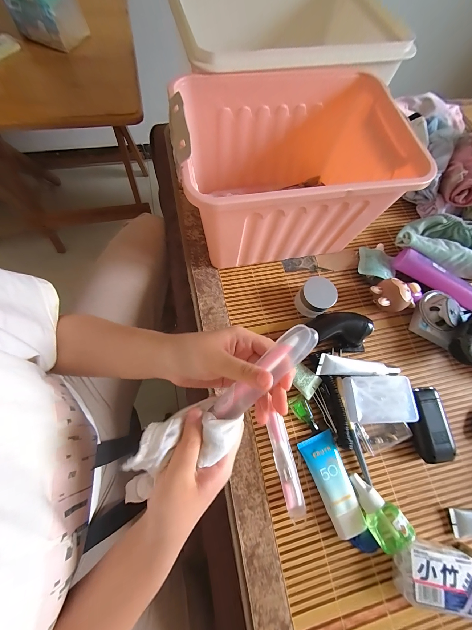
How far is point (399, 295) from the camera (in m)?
0.36
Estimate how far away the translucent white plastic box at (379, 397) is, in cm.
32.2
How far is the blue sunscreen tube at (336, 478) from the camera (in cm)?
30.7
